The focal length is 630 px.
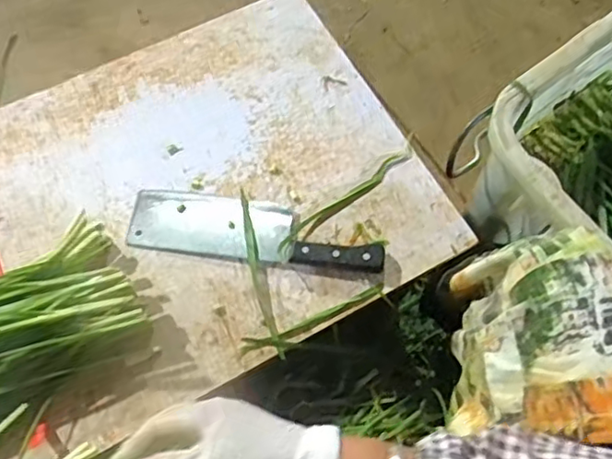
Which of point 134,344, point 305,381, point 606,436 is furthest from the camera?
point 305,381

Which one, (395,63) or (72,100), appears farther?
(395,63)

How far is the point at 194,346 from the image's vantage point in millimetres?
635

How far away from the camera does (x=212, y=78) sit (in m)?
0.750

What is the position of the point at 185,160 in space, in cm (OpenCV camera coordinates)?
(-13.6, -7.7, 71.4)

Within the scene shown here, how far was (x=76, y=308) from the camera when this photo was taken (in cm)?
60.0

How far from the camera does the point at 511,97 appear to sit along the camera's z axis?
67.4cm

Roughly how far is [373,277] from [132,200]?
275mm

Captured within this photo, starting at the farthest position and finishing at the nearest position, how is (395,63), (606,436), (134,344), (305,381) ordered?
(395,63)
(305,381)
(134,344)
(606,436)

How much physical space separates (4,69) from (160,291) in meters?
0.727

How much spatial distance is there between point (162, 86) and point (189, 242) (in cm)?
20.1

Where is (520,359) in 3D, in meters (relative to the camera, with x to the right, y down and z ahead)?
(0.173, 0.105, 0.511)

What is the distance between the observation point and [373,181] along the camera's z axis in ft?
2.325

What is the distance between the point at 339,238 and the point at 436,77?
533mm

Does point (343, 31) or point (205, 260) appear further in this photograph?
point (343, 31)

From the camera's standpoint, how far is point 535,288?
51.3 centimetres

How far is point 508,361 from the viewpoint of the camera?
1.716ft

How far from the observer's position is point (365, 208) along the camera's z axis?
0.698 m

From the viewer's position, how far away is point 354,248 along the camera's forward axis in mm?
663

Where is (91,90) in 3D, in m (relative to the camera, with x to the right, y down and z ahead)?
(-0.252, -0.163, 0.745)

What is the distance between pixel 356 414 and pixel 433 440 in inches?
11.31

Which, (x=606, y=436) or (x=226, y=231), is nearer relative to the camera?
(x=606, y=436)

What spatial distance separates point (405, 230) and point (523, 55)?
1.821 feet
